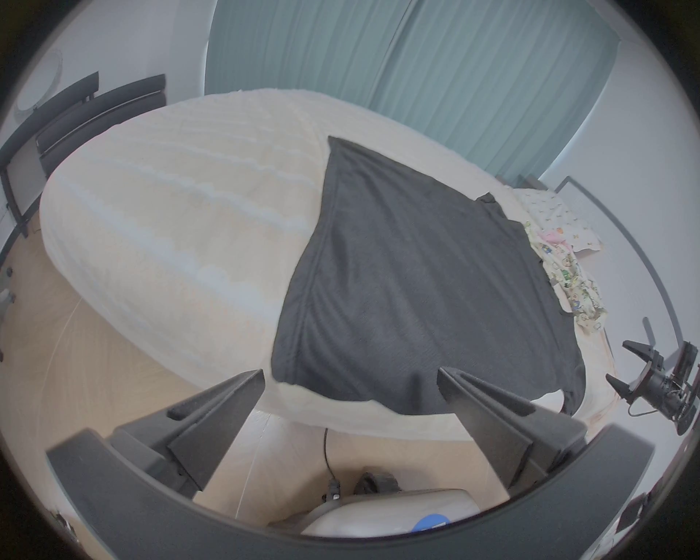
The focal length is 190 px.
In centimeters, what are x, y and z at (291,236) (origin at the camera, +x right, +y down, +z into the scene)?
(-5.0, -3.7, 15.6)

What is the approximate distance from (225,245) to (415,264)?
16.6 centimetres

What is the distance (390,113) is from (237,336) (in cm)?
174.2

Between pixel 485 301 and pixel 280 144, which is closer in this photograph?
pixel 485 301

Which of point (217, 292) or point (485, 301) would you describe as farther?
point (485, 301)

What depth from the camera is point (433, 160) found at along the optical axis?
1.763ft

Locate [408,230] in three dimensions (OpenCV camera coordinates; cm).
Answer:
(6.8, -5.7, 20.9)

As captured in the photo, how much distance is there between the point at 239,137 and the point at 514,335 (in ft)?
1.616

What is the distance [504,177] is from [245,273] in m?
2.146

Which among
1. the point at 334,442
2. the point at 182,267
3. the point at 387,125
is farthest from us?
the point at 387,125

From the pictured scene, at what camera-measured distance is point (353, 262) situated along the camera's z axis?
0.143 metres

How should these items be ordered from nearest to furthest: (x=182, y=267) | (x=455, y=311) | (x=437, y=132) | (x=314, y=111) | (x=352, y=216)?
1. (x=182, y=267)
2. (x=455, y=311)
3. (x=352, y=216)
4. (x=314, y=111)
5. (x=437, y=132)

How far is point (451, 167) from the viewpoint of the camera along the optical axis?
0.599 meters

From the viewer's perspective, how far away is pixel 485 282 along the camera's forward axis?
0.686ft

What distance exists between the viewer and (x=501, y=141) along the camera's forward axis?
1.073 m

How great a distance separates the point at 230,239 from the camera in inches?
5.30

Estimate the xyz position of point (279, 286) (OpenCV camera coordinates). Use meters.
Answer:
(-0.049, 0.005, 0.128)

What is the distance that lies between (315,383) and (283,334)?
3.6 cm

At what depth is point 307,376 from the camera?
0.105m

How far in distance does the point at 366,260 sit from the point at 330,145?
0.909 ft

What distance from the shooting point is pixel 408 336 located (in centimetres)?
12.7

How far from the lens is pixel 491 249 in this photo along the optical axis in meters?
0.283

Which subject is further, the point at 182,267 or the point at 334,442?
the point at 334,442
